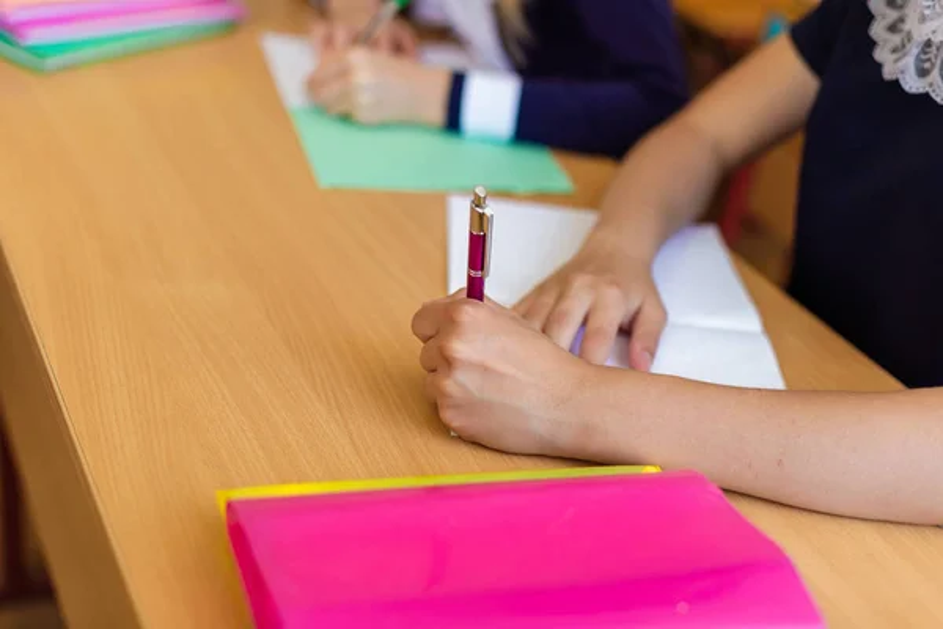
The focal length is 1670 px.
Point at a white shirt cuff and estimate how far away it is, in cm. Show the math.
Location: (491, 104)
Edge pixels: (484, 136), (495, 73)
Size in pixels = sqrt((495 - 484)**2 + (136 - 73)**2) = 64 px
Real size ~ 5.6 cm
Depth = focal length * real size / size in pixels = 1670 * 5.6 / 64 = 146.1 cm
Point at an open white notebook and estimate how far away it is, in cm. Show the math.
Location: (679, 275)
Edge pixels: (447, 216), (770, 345)
Size in pixels = sqrt((770 - 447)**2 + (345 - 216)**2) = 348 px
Real size ~ 25.7 cm
Depth = focal length * real size / size in pixels = 1670 * 25.7 / 348 = 123.3 cm
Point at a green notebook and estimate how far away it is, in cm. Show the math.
Location: (418, 158)
Edge pixels: (302, 145), (566, 176)
Size in pixels = sqrt((566 - 302)**2 + (176 - 145)**2) = 266 px
Real size ~ 22.3 cm
Depth = focal length * real size / size in pixels = 1670 * 22.3 / 266 = 140.0 cm
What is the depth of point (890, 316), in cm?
127.5
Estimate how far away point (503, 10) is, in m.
1.647
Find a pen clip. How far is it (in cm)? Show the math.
Location: (488, 238)
Edge pixels: (486, 275), (489, 208)
Size in pixels = sqrt((489 - 486)**2 + (275 - 208)**2) = 67 px
Real size ~ 3.9 cm
Depth = focal length * real size / size in pixels = 1670 * 3.9 / 67 = 97.2 cm
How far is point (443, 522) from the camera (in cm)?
89.9
